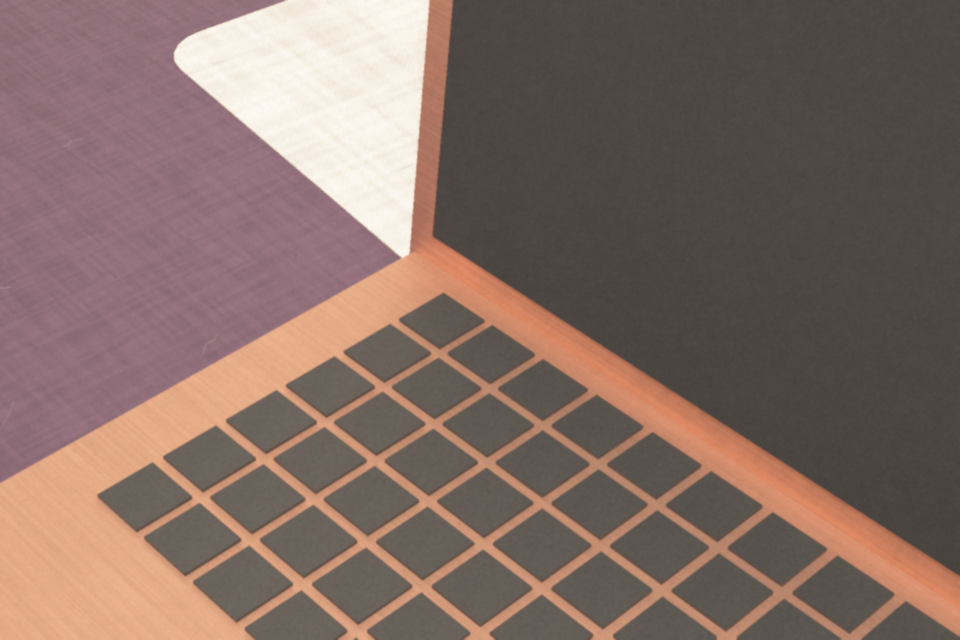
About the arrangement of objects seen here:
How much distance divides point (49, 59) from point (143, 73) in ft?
0.11

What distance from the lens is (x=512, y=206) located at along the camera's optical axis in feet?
1.54

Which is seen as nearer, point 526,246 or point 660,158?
point 660,158

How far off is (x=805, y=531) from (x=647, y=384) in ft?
0.19

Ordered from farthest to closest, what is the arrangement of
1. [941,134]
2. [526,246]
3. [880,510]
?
1. [526,246]
2. [880,510]
3. [941,134]

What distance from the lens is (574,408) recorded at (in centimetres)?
45.6

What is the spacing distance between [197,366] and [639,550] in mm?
139

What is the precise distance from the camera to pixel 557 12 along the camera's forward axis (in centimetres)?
43.3

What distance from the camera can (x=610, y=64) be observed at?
426 millimetres

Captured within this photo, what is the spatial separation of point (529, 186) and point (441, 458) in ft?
0.24

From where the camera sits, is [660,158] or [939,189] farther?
[660,158]

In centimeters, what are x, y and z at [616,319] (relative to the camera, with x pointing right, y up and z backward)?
(3.4, 0.0, -45.4)

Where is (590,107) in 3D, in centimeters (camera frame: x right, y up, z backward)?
(2.6, 5.1, -43.6)

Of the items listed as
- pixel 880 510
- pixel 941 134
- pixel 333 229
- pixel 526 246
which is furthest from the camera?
pixel 333 229

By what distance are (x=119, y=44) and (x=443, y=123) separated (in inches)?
7.26

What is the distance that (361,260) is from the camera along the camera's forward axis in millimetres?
524

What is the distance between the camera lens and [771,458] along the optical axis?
0.43m

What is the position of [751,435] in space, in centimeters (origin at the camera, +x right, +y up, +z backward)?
(6.4, -2.7, -43.3)

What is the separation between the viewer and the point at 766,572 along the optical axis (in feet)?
1.35

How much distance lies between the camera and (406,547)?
16.47 inches

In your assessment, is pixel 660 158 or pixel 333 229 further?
pixel 333 229

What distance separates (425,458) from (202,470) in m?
0.05

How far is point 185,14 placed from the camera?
2.078ft
